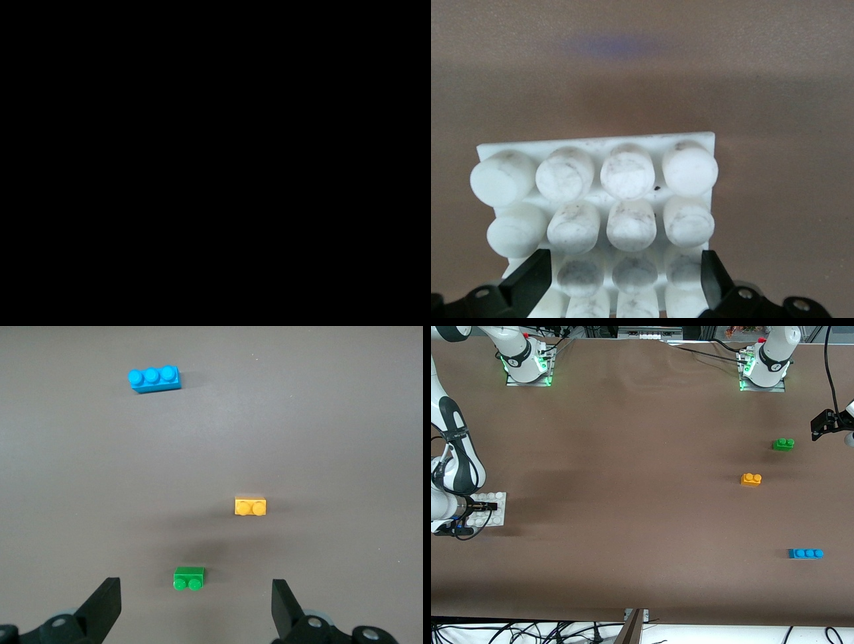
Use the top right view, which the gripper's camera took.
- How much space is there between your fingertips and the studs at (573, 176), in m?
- 0.069 metres
